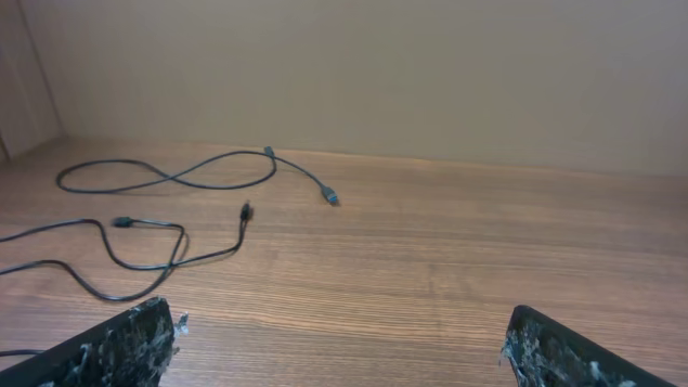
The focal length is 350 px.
Range to the surface at [203, 179]? Write numbers in words.
twenty inches
How far away from the viewer does the surface at [430, 197] sit? Write numbers in words.
twenty inches
What is the depth value of the surface at [439, 136]? Write numbers in words.
twenty-four inches
Which one is more distant from the lens: the surface at [480, 373] or the surface at [296, 60]?
the surface at [296, 60]
Next: the surface at [524, 153] or the surface at [621, 276], which is closer to the camera?
the surface at [621, 276]
How much distance lies between the surface at [524, 153] and the surface at [296, 60], point to point? Write numbers in words.
sixteen inches
